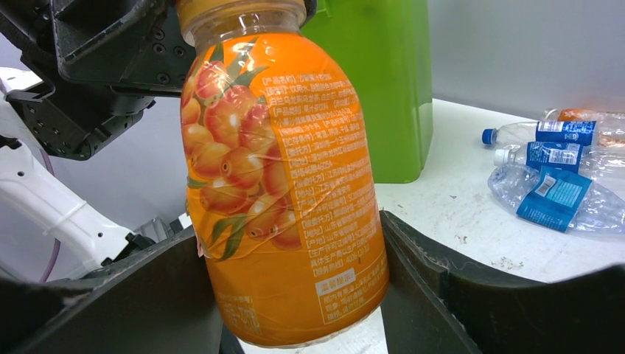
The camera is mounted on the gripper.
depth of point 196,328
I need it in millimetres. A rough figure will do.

96

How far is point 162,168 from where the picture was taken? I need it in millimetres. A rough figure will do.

755

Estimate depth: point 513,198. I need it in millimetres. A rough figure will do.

490

